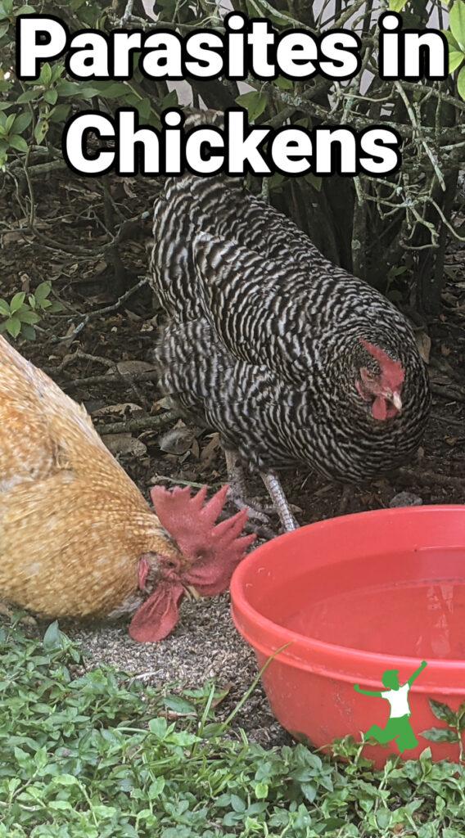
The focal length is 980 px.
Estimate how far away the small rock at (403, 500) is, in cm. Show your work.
Endpoints: (388, 504), (422, 501)
True size ≈ 15.1 cm
Size in the image = sqrt((422 - 388)^2 + (504 - 501)^2) = 34 px
Distance = focal length * true size / size in the image = 980 * 15.1 / 34 = 435.2 cm
